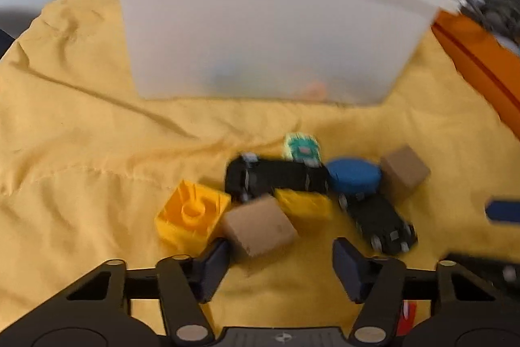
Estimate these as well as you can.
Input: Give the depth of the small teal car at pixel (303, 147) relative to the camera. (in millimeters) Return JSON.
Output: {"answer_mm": 203}
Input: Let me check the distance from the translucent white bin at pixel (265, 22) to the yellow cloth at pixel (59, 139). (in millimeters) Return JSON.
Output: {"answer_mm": 169}
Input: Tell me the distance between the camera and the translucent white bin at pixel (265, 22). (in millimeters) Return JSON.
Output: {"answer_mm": 186}
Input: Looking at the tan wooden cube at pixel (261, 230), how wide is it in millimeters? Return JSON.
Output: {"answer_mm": 30}
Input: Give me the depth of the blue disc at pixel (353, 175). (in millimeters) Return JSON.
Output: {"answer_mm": 191}
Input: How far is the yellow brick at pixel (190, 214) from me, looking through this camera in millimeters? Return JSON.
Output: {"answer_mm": 150}
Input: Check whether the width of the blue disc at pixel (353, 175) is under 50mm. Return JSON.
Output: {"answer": true}
